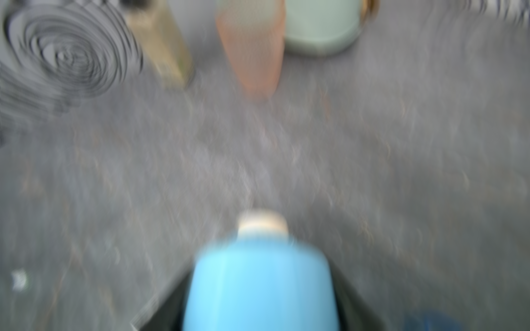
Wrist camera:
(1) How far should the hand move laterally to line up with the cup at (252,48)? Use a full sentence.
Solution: Seen from the wrist camera, the cup at (252,48) is offset from the fingertips by 0.9 cm left.
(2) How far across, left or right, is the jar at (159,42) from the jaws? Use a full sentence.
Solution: For the fingers to line up with the jar at (159,42), the hand should shift 12.5 cm left.
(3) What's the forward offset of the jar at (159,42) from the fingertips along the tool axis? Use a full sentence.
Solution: Looking down the gripper's axis, the fingertips are behind the jar at (159,42) by 20.1 cm.
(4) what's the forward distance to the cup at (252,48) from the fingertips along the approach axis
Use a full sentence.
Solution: Moving straight along its axis, the tool tip reaches the level of the cup at (252,48) after 15.4 cm.
